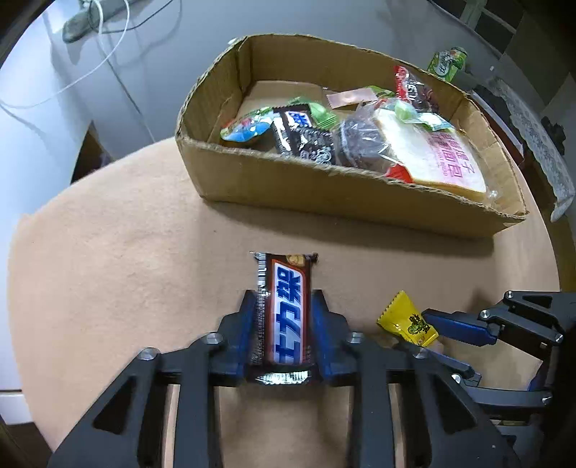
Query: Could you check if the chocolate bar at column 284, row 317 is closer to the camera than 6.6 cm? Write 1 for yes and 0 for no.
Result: 0
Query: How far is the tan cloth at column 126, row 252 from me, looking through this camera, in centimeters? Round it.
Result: 13 cm
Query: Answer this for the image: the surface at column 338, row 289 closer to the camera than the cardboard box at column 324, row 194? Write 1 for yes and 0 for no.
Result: 0
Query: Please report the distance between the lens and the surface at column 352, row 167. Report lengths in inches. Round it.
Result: 5 in
